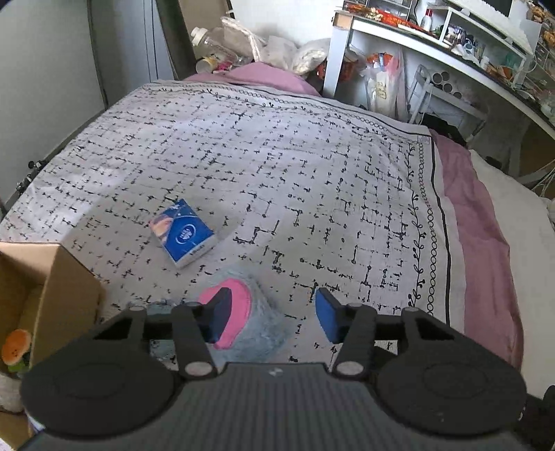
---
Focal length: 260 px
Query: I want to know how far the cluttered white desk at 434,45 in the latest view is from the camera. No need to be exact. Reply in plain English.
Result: The cluttered white desk at 434,45 in the latest view is at a depth of 0.40 meters.
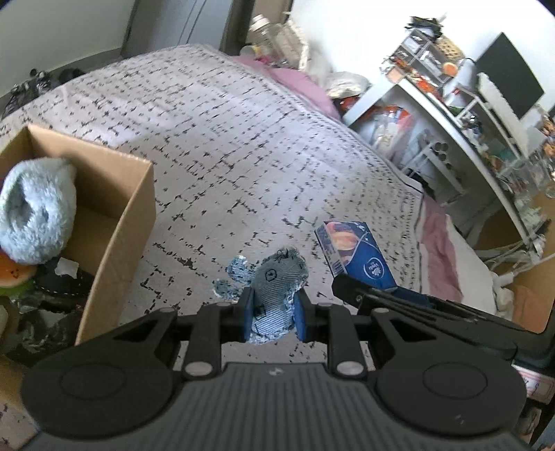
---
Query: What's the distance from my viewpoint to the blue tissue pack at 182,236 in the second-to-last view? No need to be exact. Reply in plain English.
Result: Seen from the camera, the blue tissue pack at 182,236 in the second-to-last view lies at a depth of 0.26 meters.
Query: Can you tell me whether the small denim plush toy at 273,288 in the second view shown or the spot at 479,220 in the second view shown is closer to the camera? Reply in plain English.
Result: Comparing the small denim plush toy at 273,288 in the second view shown with the spot at 479,220 in the second view shown, the nearer to the camera is the small denim plush toy at 273,288 in the second view shown.
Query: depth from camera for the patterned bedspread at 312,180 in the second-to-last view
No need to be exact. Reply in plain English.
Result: The distance between the camera and the patterned bedspread at 312,180 in the second-to-last view comes out to 0.36 meters.
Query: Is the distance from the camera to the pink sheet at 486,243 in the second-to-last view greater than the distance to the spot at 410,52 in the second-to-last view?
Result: no
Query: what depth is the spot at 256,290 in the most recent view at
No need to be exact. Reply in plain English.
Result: The spot at 256,290 in the most recent view appears at a camera distance of 0.14 meters.
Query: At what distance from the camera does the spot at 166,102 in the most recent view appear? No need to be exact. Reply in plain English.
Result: The spot at 166,102 in the most recent view is at a depth of 0.38 meters.
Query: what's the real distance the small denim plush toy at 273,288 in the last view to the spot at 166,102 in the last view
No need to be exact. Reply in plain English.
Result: The 3D distance between the small denim plush toy at 273,288 in the last view and the spot at 166,102 in the last view comes to 0.39 meters.
